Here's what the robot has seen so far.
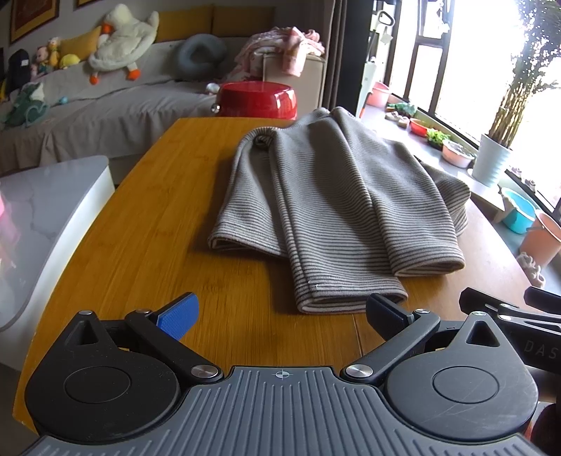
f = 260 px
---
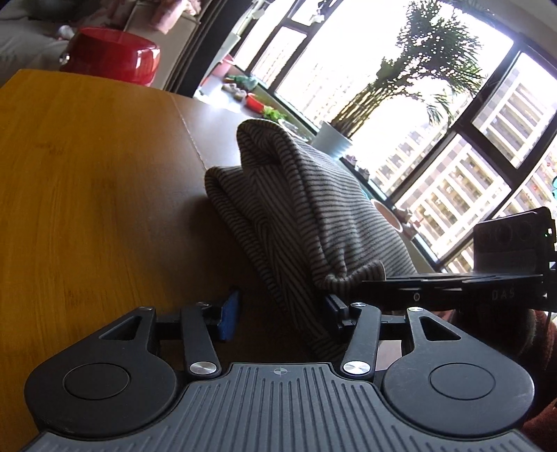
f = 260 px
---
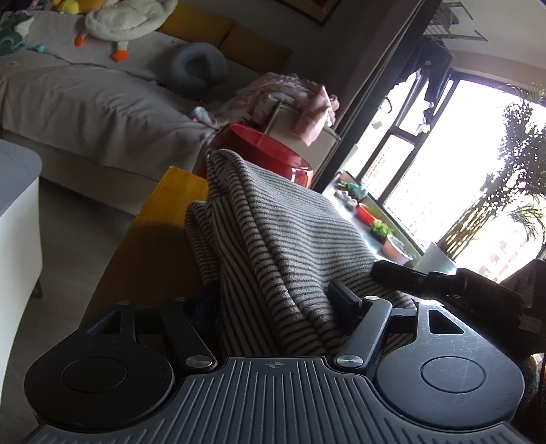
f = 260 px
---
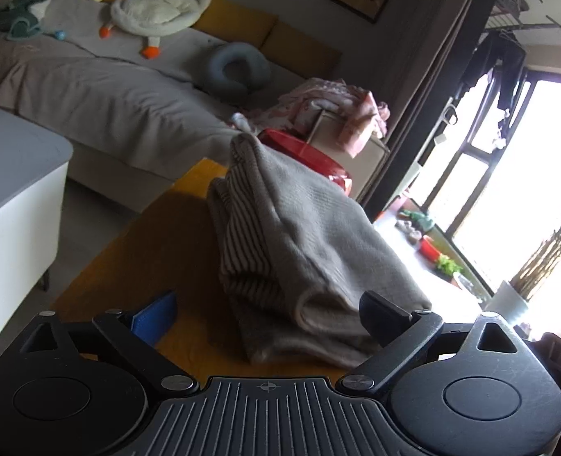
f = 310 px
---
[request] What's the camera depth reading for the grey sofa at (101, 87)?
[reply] Roughly 32.1 inches.
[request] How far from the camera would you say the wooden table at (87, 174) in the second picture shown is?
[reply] Maybe 6.3 inches.
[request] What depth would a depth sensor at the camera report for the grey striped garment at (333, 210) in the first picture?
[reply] It's roughly 10.9 inches from the lens.
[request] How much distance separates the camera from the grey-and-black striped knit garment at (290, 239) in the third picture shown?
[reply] It's about 5.3 inches away.
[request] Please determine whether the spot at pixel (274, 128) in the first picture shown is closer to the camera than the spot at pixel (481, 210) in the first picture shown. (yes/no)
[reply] yes
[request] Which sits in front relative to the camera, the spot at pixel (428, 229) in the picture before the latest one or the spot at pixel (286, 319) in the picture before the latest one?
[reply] The spot at pixel (286, 319) in the picture before the latest one is nearer the lens.
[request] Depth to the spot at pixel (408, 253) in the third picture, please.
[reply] Maybe 89.6 inches.
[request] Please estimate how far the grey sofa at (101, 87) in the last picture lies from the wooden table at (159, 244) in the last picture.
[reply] It comes to 35.7 inches.
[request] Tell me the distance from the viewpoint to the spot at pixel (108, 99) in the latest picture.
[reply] 32.2 inches, roughly.
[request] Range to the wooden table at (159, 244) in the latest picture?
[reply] The camera is 8.8 inches from the wooden table at (159, 244) in the latest picture.
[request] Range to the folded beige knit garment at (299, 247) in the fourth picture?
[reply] About 6.7 inches from the camera.
